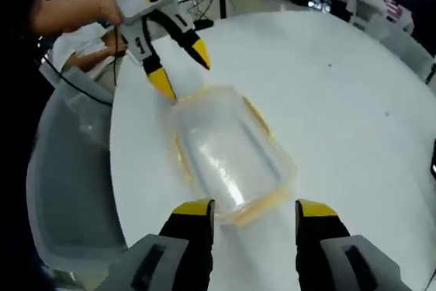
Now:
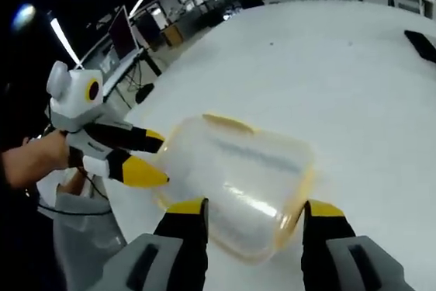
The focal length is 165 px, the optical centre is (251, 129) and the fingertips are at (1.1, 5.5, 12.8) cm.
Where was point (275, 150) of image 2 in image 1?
[275, 155]
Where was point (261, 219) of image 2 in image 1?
[228, 201]
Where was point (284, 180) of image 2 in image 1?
[263, 182]
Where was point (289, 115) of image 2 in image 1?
[302, 135]
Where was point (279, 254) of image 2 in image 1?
[232, 225]
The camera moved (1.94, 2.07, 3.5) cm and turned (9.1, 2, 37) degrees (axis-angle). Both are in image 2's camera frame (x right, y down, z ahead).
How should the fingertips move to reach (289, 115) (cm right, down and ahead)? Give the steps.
Same point in image 1: (302, 135)
Lens distortion: small
Without the rotation = (302, 135) rotated by (-9.1, -2, -37) degrees = (298, 129)
Parallax in y = 129 - 115 = 14 px
Pixels from centre = 129 - 129 = 0 px
Depth = (focal length * move down - pixels from centre * move ahead) / parallax = (165 * 2.07 - 0 * 3.5) / 14 = (341.55 - 0) / 14 = 341.55 / 14 = 24.4 cm
Right of the camera: about 5.8 cm
Down from the camera: about -2.1 cm
From the fingertips = (right, down, depth) - fingertips = (5.8, -2.1, 24.4) - (1.1, 5.5, 12.8) = (4.7, -7.6, 11.6) cm
Between the fingers? no
